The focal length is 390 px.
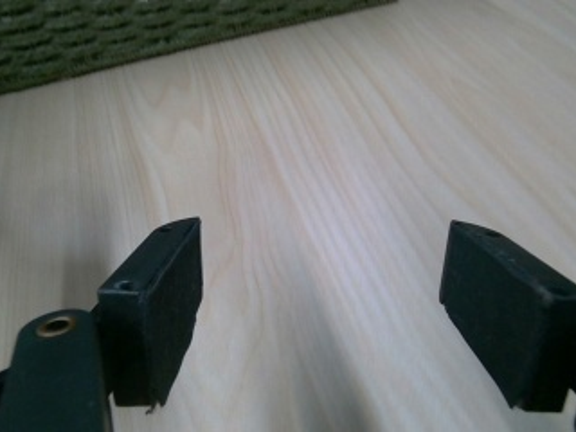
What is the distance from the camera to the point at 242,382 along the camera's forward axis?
0.148 m

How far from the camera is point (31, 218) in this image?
7.75 inches

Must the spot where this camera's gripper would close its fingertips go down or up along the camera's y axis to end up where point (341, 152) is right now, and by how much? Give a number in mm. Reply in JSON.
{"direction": "up", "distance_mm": 41}

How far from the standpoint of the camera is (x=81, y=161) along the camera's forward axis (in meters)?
0.219

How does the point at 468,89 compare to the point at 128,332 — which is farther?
the point at 468,89

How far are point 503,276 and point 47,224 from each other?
0.201m

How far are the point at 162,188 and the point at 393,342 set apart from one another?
13.5 centimetres

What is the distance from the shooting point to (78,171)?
0.215 meters

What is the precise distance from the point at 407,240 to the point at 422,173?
42 millimetres

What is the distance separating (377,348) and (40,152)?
21.2 centimetres

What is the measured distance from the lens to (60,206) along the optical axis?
0.201 m

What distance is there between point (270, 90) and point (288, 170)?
0.068m

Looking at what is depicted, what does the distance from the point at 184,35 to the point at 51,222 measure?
5.96 inches

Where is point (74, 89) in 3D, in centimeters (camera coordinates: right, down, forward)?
(-14.3, -8.5, 25.9)

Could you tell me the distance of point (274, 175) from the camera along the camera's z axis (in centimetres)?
20.7

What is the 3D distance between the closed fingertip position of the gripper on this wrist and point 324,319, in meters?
0.062

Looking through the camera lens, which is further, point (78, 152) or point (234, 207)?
point (78, 152)

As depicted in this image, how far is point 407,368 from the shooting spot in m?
0.150

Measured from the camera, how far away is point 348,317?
0.162 metres

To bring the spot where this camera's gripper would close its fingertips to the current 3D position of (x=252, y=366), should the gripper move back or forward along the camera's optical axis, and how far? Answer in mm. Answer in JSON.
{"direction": "forward", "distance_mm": 39}

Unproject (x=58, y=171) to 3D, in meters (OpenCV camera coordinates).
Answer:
(-0.128, -0.025, 0.215)

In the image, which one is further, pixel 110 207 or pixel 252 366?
pixel 110 207

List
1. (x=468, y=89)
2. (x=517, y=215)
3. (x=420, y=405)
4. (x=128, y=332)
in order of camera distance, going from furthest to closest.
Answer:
(x=468, y=89) > (x=517, y=215) > (x=420, y=405) > (x=128, y=332)

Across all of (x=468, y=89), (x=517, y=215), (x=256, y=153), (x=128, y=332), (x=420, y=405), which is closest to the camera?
(x=128, y=332)

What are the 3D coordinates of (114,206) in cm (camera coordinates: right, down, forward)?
(-8.9, -0.5, 20.0)

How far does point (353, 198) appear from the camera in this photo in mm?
196

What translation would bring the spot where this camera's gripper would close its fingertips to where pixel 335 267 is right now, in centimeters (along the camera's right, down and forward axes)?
(1.4, 1.6, 6.2)
